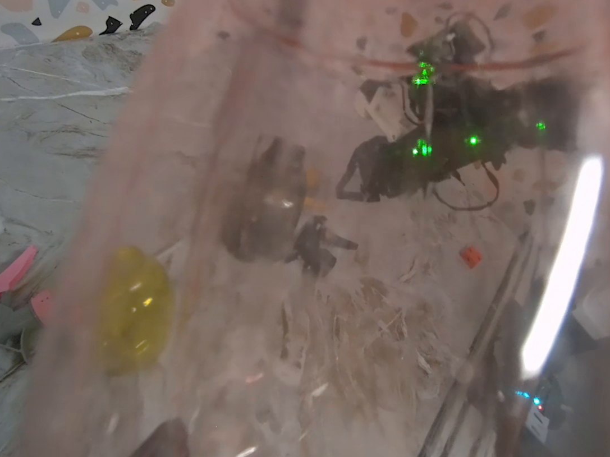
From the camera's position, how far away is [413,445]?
1.030 feet

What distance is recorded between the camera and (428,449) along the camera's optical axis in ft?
1.022

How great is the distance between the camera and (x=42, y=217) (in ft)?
1.418

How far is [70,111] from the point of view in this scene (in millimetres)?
521

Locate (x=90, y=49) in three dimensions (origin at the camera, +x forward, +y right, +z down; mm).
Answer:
(595, -314, -249)

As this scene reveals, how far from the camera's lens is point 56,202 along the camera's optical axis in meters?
0.446

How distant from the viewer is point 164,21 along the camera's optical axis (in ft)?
2.335

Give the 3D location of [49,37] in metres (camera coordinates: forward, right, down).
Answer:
(0.595, -0.370, -0.264)

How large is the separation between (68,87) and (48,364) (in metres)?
0.358

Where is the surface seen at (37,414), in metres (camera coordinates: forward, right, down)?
(0.330, -0.213, 0.140)

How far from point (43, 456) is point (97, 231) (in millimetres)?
179

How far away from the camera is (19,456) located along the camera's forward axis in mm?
318

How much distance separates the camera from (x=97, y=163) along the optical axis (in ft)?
1.603

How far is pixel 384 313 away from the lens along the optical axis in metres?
0.369
